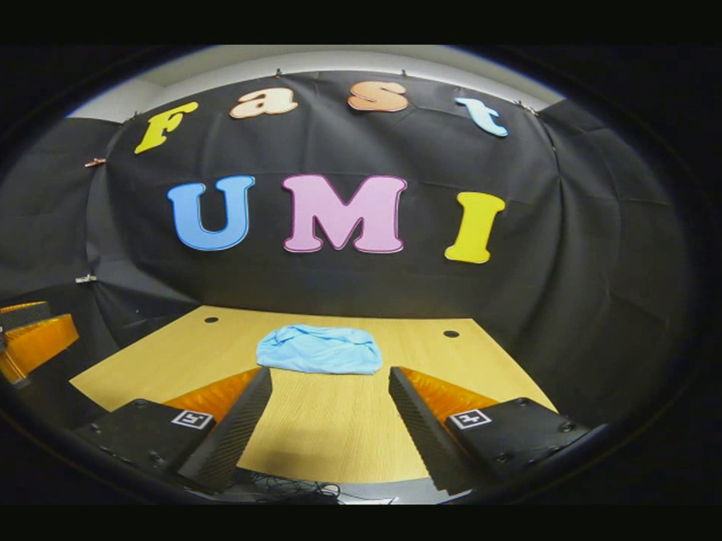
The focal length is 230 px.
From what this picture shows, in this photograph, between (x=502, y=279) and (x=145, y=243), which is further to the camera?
(x=502, y=279)

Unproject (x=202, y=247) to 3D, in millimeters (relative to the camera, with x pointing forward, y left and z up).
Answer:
(667, 560, 108)

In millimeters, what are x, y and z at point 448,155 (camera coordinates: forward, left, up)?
(579, -293, 418)

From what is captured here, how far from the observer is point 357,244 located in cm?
71.0

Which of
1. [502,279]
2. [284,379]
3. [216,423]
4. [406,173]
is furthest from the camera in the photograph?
[502,279]

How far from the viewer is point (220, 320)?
28.48 inches

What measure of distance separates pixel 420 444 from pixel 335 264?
692 mm

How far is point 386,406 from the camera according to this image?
16.15 inches

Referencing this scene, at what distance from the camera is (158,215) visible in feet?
1.753

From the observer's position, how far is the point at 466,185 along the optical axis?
62.6cm

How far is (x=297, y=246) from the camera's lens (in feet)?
2.307

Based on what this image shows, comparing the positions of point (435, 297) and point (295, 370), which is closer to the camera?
point (295, 370)

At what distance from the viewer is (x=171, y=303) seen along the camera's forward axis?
66.1 cm

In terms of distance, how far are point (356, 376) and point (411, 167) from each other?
2.239 feet

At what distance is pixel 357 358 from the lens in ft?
1.902

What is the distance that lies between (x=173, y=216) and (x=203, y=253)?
213mm

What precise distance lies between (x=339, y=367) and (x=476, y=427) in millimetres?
542

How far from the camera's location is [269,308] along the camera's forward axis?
824 mm

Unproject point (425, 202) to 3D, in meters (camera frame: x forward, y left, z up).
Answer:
(0.657, -0.205, 0.241)

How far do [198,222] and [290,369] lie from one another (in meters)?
0.643

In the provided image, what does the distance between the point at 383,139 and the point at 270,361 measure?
2.607 ft

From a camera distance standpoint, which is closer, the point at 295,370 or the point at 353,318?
the point at 295,370

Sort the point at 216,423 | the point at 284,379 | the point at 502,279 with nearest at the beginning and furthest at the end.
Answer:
the point at 216,423
the point at 284,379
the point at 502,279
